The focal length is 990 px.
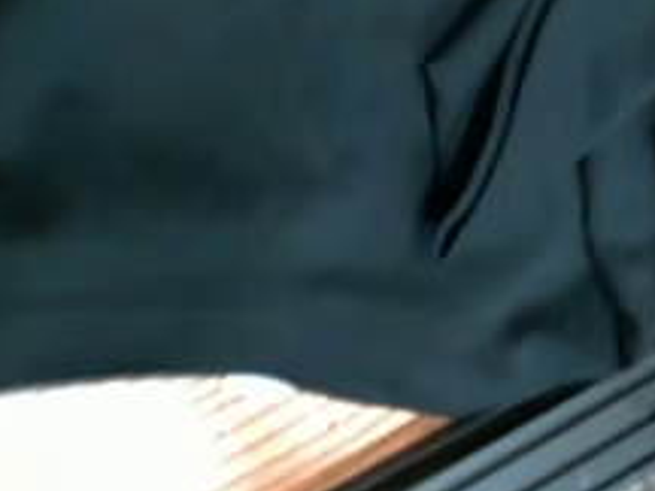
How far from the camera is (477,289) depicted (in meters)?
0.321

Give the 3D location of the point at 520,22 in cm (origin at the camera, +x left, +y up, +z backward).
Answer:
(-5.7, 6.6, -28.4)

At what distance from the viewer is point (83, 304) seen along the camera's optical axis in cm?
27.3

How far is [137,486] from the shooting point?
31.6 cm

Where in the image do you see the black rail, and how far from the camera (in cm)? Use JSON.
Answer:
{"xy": [607, 471], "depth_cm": 37.5}

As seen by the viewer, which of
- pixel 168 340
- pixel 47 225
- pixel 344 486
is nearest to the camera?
pixel 47 225

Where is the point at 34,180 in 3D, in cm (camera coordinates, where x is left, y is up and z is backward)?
(7.2, 1.6, -25.4)

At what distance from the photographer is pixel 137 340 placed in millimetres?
287

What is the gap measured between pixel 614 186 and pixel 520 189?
0.127ft

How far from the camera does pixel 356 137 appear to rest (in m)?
0.291

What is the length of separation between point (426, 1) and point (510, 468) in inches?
6.74

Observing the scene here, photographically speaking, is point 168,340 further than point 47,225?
Yes

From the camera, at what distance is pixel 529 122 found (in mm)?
290

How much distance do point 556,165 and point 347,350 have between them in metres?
0.088

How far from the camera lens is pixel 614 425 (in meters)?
0.365

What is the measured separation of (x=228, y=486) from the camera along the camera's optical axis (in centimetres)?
32.9

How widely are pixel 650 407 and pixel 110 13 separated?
245 mm
